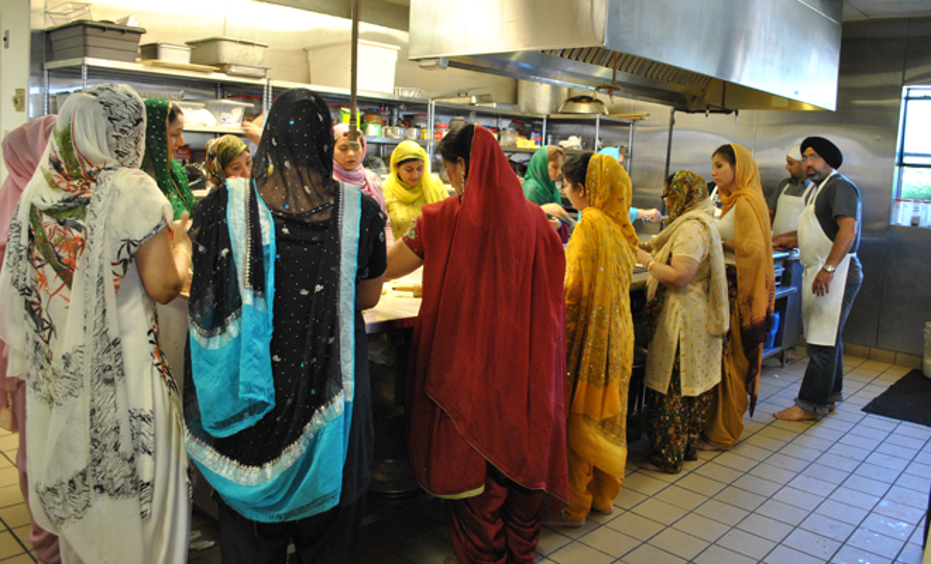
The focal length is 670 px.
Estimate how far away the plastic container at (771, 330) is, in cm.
515.6
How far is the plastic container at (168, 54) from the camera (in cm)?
464.5
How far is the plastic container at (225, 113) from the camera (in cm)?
496.1
